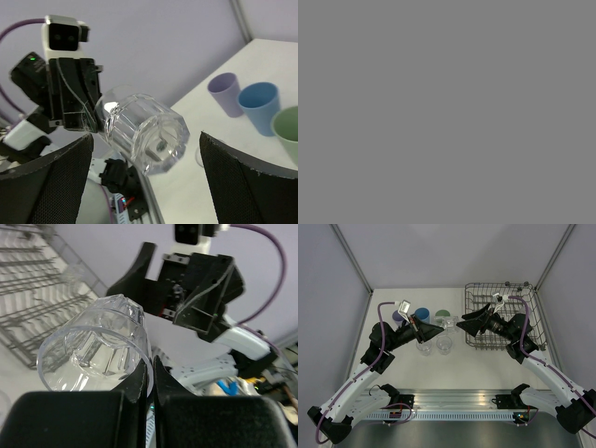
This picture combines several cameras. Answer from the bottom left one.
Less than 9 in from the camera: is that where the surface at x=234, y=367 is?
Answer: No.
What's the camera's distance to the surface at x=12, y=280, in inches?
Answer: About 21 in.
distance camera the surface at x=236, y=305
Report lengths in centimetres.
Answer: About 72 cm.
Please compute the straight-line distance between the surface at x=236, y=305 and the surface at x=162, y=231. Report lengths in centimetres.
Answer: About 41 cm.
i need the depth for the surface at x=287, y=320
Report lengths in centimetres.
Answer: About 69 cm.
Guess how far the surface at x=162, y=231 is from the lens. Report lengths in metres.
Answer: About 0.69 m.
